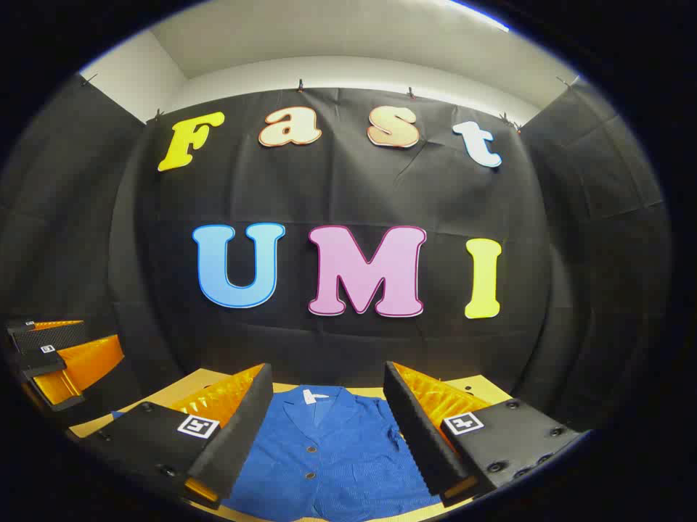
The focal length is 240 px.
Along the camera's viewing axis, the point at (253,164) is 28.6 inches out.
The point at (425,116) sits 30.7 inches from the camera.
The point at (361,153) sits 29.2 inches from the camera.
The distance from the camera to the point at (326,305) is 27.6 inches.
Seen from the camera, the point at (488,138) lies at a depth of 31.0 inches.
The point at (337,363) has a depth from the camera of 28.2 inches.
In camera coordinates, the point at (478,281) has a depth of 28.0 inches.
